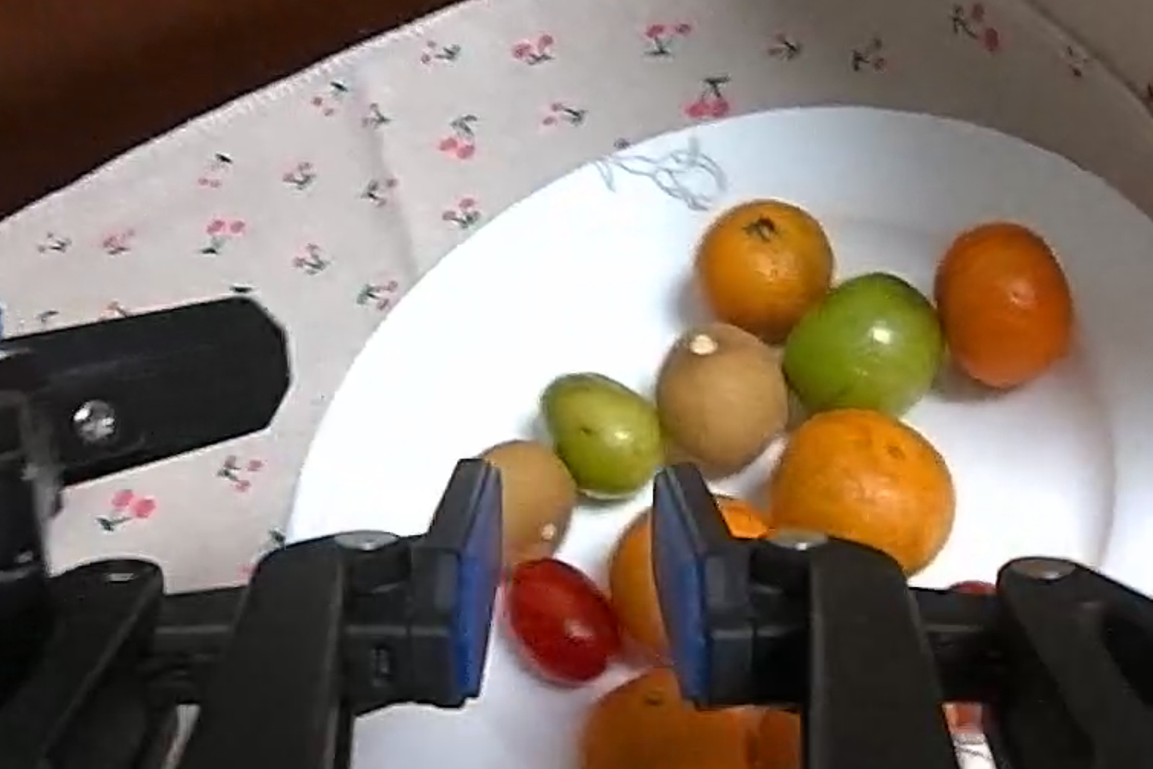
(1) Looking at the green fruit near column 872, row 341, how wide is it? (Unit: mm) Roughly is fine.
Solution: The real-world width of the green fruit near column 872, row 341 is close to 32 millimetres.
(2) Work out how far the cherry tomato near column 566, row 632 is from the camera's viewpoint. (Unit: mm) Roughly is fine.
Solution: The distance between the lens and the cherry tomato near column 566, row 632 is 203 millimetres.
